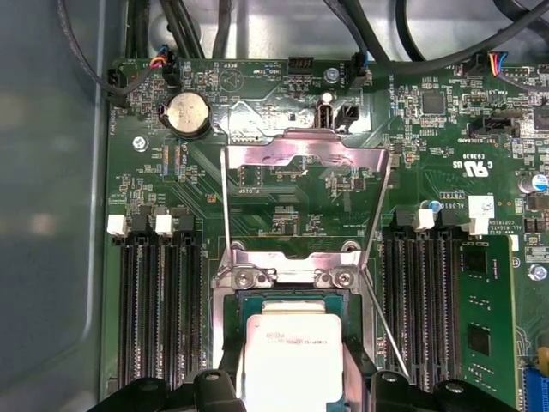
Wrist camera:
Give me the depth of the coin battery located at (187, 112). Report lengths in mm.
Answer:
Around 162 mm.
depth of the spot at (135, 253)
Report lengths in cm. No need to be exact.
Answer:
Depth: 16 cm.
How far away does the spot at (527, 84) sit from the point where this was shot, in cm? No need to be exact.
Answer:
Estimated at 16 cm.
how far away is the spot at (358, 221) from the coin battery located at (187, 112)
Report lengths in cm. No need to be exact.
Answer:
It's about 10 cm.
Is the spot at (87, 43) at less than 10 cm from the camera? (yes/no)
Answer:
No.
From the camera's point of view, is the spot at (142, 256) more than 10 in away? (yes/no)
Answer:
No.
